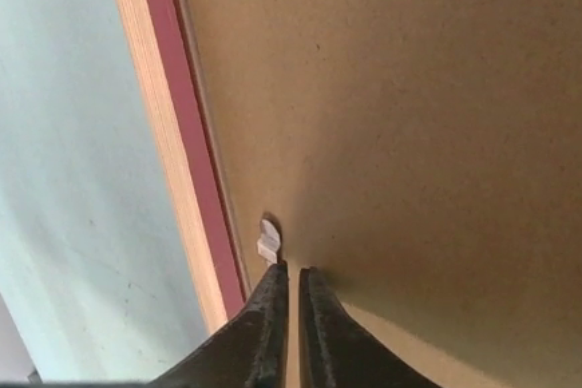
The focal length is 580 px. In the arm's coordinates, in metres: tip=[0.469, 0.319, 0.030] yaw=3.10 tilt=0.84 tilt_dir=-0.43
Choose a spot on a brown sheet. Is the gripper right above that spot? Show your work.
Brown sheet: at (533, 83)
Where the gripper would land: (314, 262)
Offset right in the image ~ 0.047 m
Offset up in the image ~ 0.064 m
Image right, in the arm's axes = (cos(yaw), sin(yaw)) = (cos(3.10), sin(3.10)) = (-0.999, 0.042)
Image up, in the arm's axes = (-sin(yaw), cos(yaw)) = (-0.042, -0.999)
Move = offset right * image right + offset up * image up = 0.047 * (-0.999, 0.042) + 0.064 * (-0.042, -0.999) = (-0.050, -0.062) m
Target = tip + move = (0.469, 0.319) + (-0.050, -0.062) = (0.419, 0.257) m
Distance to move = sqrt((-0.050)**2 + (-0.062)**2) = 0.080 m
Lined up (within 0.02 m)? 0.080 >= 0.02, so no
